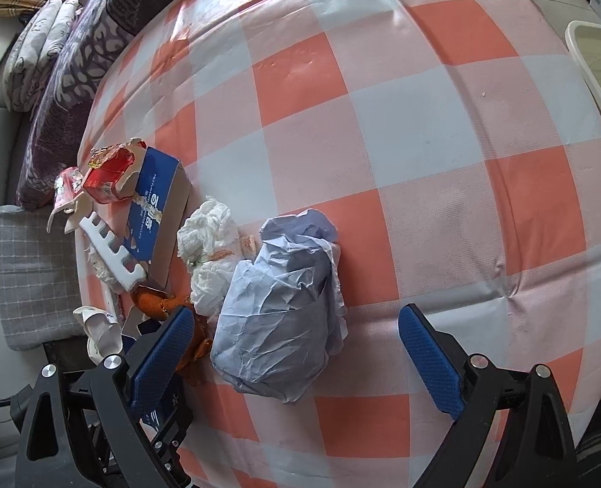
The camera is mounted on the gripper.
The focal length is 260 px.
What's the camera's distance to the crumpled grey-blue paper wad located at x=285, y=312? 98mm
Estimate depth: point x=195, y=423. 194mm
Camera-to-white tissue ball located at x=209, y=248 range? 128mm
Do you think point x=122, y=412 or point x=233, y=110 is closer to the camera? point x=122, y=412
distance from camera to point x=241, y=423? 167mm
Please report the distance between the lens and point x=455, y=265. 108mm
What's the 3D distance the white tissue ball located at x=209, y=248 to point x=400, y=114? 120mm
I'm checking: point x=400, y=114 further than 70mm from the camera? yep
